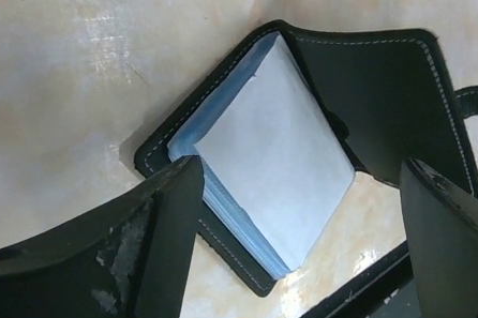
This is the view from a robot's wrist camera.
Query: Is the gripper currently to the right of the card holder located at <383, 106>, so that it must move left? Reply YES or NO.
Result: NO
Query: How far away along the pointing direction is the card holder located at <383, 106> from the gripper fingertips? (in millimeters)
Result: roughly 42 millimeters
